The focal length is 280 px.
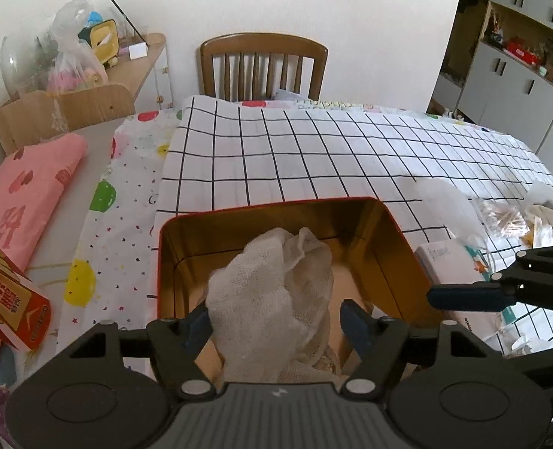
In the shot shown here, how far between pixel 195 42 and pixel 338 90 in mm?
647

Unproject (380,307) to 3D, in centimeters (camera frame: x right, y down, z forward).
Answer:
(9.2, 7.2, 23.0)

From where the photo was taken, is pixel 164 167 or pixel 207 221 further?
pixel 164 167

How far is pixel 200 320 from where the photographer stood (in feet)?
0.385

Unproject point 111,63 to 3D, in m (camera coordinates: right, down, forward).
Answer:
(-0.466, -0.463, 0.599)

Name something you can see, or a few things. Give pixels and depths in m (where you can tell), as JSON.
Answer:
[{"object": "wooden chair", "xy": [263, 44], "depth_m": 0.839}, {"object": "white wall", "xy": [375, 45], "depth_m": 0.985}, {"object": "gauze cloth", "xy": [274, 288]}, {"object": "desk", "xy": [319, 153], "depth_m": 0.370}, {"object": "red tin", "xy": [394, 228], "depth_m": 0.211}]

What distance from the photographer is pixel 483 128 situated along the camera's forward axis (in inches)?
21.62

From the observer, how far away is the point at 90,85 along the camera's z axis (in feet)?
1.424

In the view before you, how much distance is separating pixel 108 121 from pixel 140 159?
0.171m

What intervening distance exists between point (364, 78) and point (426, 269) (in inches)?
45.19

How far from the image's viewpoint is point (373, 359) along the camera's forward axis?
0.071 meters

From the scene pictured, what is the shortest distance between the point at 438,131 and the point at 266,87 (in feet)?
2.380

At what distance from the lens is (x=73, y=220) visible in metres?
0.267

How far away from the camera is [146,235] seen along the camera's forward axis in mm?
265

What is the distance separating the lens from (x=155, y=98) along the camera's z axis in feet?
2.158

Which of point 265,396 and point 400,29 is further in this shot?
point 400,29

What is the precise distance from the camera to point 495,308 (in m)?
0.133

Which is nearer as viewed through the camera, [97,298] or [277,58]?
[97,298]
